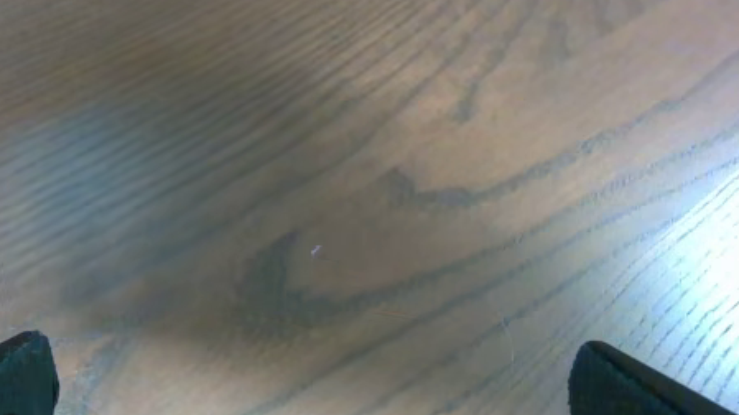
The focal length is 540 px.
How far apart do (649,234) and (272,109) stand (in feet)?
0.64

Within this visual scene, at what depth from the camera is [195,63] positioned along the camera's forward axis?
234mm

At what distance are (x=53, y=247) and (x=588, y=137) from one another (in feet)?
0.84

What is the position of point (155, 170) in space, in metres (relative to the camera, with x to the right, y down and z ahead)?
(-0.090, -0.015, 0.215)

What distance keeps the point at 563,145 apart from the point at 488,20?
78mm

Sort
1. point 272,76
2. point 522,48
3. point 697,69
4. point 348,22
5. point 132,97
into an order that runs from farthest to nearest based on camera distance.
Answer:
1. point 697,69
2. point 522,48
3. point 348,22
4. point 272,76
5. point 132,97

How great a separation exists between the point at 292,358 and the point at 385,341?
3.9cm

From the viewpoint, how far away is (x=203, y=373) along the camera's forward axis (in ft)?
0.65

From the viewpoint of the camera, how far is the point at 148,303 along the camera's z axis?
20.0 centimetres

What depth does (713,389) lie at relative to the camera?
0.865ft

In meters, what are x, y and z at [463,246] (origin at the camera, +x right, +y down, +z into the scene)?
(0.041, 0.017, 0.247)

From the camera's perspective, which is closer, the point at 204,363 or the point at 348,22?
the point at 204,363

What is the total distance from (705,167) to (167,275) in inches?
11.02

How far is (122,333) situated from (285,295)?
0.06 meters

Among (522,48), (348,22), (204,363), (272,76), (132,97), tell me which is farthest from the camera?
(522,48)

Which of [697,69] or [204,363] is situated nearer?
[204,363]

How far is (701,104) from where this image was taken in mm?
317

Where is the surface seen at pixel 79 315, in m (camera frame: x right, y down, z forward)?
(-0.109, 0.041, 0.191)

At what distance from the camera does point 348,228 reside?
0.766ft

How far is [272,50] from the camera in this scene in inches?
9.77

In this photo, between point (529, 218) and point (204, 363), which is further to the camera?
point (529, 218)

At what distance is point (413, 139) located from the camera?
256 millimetres

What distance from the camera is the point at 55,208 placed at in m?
0.20
